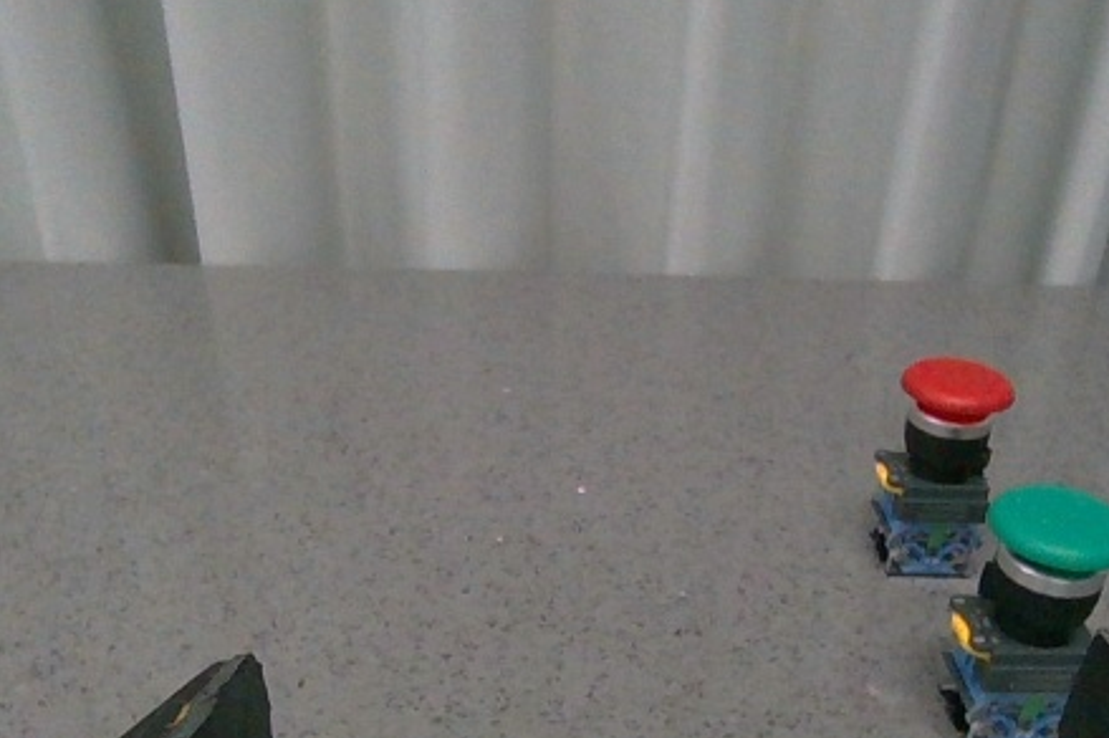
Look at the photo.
Prompt: Looking at the red-capped push-button located at [956, 390], how wide is it?
Response: ~3.7 cm

Prompt: how far apart the green-capped push-button located at [1062, 529] and the red-capped push-button located at [956, 390]
Response: ~8.6 cm

Prompt: closer to camera: the red-capped push-button located at [956, 390] or the green-capped push-button located at [1062, 529]?
Response: the green-capped push-button

